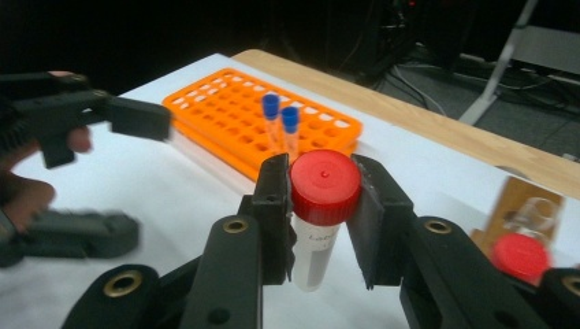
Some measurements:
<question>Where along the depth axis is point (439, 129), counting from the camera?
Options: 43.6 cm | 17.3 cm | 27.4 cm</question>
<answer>43.6 cm</answer>
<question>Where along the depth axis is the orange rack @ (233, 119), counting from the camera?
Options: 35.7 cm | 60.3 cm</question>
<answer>35.7 cm</answer>
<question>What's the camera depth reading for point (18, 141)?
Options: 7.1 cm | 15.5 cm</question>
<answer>15.5 cm</answer>
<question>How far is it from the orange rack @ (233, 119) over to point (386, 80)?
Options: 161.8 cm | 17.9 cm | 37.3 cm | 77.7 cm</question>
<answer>161.8 cm</answer>
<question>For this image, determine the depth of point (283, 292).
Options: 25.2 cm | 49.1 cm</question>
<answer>25.2 cm</answer>
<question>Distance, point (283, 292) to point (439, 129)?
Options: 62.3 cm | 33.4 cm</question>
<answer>33.4 cm</answer>
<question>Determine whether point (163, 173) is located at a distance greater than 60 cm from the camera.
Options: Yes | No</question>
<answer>No</answer>
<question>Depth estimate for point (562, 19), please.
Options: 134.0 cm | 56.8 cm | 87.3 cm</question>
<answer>134.0 cm</answer>
